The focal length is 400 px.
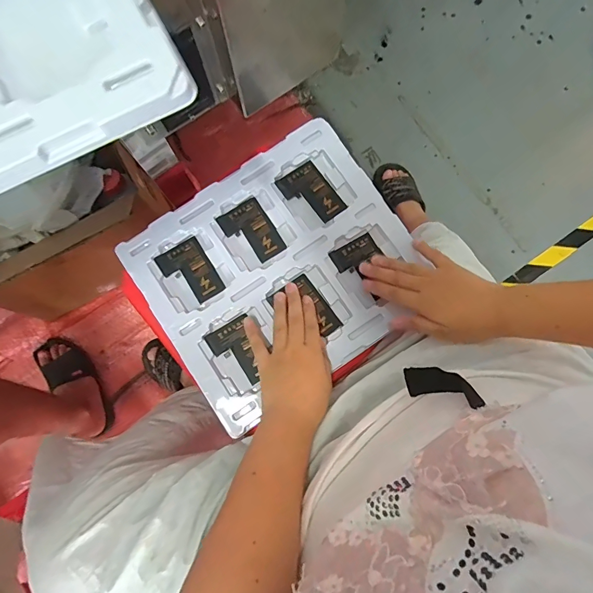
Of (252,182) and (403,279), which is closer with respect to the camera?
(403,279)

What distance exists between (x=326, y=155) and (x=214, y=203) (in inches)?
6.16

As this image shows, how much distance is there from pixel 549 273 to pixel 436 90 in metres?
0.57

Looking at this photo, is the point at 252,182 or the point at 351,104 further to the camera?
the point at 351,104

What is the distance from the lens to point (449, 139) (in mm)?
1056

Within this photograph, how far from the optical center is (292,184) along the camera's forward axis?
511 millimetres

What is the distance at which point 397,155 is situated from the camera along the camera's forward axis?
105.6 centimetres

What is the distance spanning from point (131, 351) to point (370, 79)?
95.1cm

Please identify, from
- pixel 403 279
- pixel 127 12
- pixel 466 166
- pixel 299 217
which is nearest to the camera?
pixel 127 12

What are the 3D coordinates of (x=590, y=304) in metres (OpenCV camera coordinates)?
(0.248, 0.007, 0.337)

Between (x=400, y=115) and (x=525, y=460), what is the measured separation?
107.0 cm

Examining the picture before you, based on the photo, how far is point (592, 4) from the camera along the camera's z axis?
43.63 inches

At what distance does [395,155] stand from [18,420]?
3.356 feet

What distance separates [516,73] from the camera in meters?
1.09

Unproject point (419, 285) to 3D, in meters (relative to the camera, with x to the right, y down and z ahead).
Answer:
(0.136, -0.012, 0.440)

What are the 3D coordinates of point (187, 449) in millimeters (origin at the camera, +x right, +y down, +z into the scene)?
(-143, 200, 521)

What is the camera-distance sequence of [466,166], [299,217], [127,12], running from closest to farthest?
1. [127,12]
2. [299,217]
3. [466,166]

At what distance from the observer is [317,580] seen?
213mm

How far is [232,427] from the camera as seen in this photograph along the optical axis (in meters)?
0.46

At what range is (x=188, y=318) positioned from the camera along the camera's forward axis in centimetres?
48.6

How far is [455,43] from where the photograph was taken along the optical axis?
3.585 ft

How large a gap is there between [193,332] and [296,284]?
138 millimetres

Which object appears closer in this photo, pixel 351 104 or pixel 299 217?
pixel 299 217
